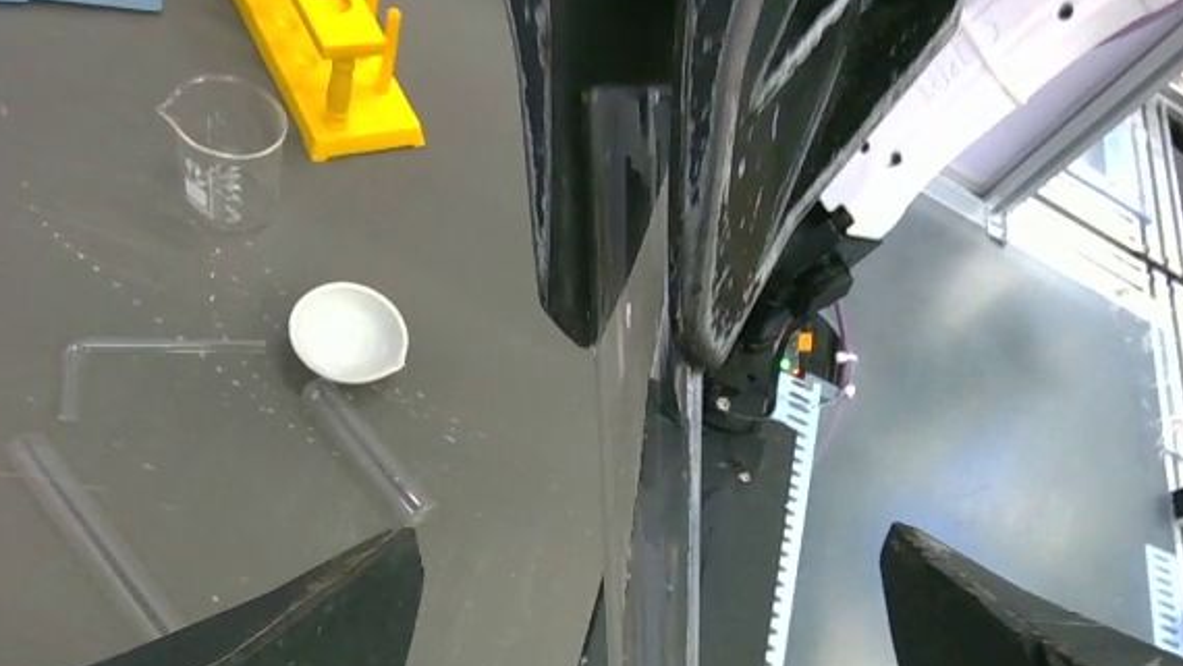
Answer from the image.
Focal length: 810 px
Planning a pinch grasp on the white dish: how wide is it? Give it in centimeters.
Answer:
6.5 cm
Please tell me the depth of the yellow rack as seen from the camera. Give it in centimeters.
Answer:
46.0 cm
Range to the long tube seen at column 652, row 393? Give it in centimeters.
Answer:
12.9 cm
